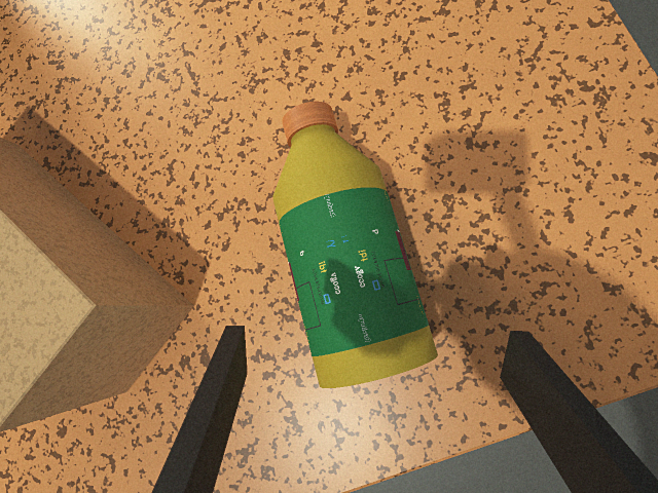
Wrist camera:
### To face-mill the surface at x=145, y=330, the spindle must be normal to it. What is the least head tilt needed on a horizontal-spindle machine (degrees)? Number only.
0

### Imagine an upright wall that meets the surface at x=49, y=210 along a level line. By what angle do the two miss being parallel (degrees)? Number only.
0

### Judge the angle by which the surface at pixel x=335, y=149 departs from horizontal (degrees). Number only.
42

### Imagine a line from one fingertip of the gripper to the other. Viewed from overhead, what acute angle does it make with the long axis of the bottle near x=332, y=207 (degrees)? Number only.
74

